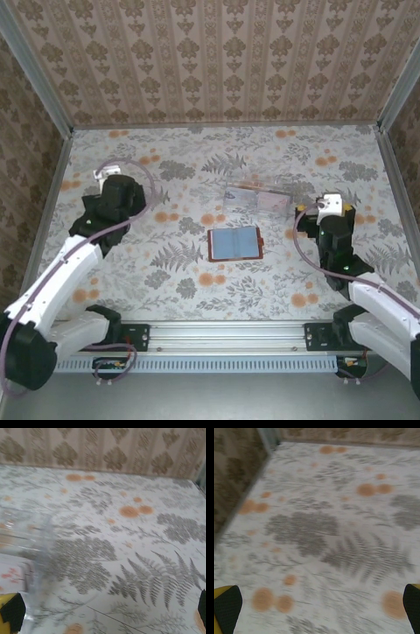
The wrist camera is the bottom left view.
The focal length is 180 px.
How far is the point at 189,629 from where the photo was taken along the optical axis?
0.714 feet

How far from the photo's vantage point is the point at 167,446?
49.4cm

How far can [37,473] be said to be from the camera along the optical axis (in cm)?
46.1

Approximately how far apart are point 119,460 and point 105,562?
1.149 feet

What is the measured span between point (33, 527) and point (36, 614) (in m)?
0.156

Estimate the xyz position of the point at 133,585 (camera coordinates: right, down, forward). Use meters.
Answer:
(0.045, 0.078, 0.256)

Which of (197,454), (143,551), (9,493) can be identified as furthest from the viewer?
(197,454)

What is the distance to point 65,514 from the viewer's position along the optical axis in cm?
35.5

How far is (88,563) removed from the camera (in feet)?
0.909

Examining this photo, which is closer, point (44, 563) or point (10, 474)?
point (44, 563)

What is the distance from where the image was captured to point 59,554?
0.285 meters

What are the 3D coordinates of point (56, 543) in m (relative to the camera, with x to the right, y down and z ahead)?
(-0.076, 0.021, 0.300)

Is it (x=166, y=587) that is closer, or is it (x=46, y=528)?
(x=166, y=587)

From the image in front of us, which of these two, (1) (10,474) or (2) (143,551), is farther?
(1) (10,474)

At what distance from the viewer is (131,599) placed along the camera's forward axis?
9.44 inches

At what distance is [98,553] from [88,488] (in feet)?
0.651

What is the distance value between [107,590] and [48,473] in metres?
0.351

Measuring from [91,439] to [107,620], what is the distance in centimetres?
44.0

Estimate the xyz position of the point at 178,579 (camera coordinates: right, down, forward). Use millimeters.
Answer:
(117, 75, 269)

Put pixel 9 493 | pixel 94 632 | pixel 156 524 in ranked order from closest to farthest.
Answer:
pixel 94 632 → pixel 156 524 → pixel 9 493

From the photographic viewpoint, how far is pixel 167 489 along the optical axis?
18.40 inches

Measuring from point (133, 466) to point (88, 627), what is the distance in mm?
458

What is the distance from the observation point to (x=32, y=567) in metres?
0.184
